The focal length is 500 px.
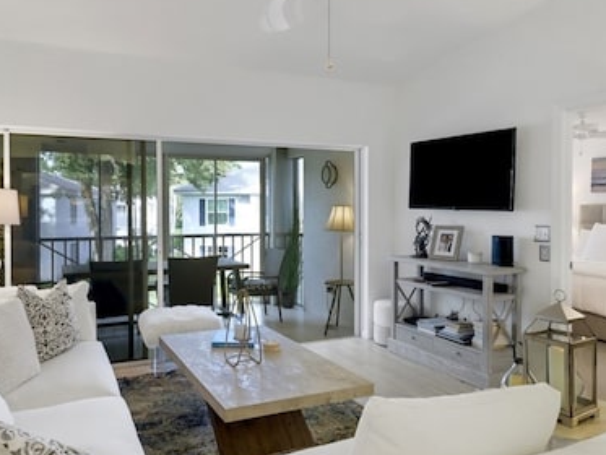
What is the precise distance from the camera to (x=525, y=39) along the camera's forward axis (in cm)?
408

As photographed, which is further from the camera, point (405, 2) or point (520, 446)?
point (405, 2)

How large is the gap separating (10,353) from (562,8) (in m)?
4.14

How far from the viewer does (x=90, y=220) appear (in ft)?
13.4

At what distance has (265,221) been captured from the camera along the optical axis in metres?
6.59

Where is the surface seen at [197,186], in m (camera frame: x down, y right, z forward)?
(-0.50, -1.30, 5.99)

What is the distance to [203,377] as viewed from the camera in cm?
242

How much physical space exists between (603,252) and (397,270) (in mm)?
3188

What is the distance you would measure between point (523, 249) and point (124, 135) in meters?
3.34

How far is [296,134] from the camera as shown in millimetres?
4817

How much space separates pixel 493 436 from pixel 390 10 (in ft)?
7.37

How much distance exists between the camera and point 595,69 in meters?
3.62

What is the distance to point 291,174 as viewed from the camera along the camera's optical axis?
654cm

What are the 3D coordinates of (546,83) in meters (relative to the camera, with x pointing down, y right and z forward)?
(-1.05, 1.76, 3.94)

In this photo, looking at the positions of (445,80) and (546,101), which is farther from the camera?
(445,80)

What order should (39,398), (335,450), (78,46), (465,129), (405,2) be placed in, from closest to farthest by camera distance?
1. (335,450)
2. (39,398)
3. (405,2)
4. (78,46)
5. (465,129)

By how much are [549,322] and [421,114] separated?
3.15 metres

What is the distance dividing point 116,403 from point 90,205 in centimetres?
242

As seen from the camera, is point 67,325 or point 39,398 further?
point 67,325

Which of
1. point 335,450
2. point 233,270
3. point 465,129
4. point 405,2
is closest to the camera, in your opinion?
point 335,450

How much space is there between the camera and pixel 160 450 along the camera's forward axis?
256 cm

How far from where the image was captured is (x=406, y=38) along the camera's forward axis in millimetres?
4322

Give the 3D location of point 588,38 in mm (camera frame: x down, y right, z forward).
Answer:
(-1267, 1898, 3653)
